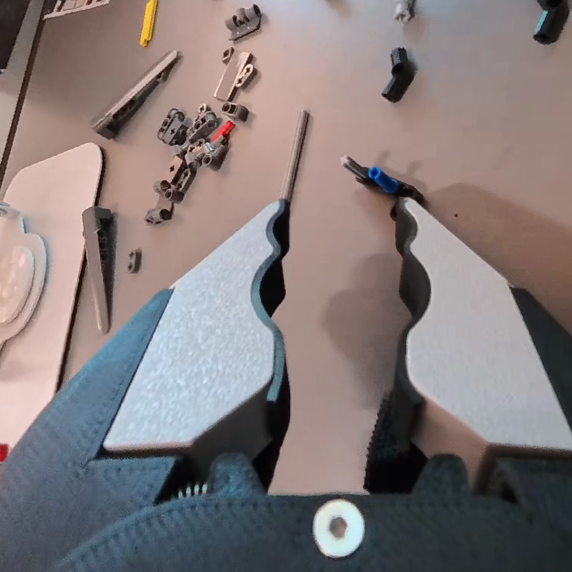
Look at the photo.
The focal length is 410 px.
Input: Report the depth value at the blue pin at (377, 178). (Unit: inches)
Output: It's about 5.8 inches away.
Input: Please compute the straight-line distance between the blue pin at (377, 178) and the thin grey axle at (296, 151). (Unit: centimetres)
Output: 6.6 centimetres
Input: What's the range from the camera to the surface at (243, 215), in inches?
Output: Maybe 8.8 inches.
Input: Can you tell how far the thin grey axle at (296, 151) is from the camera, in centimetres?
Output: That's 20.0 centimetres.
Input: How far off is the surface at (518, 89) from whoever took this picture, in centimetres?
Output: Maybe 13.8 centimetres.
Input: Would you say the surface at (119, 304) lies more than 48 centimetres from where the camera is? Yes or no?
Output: no
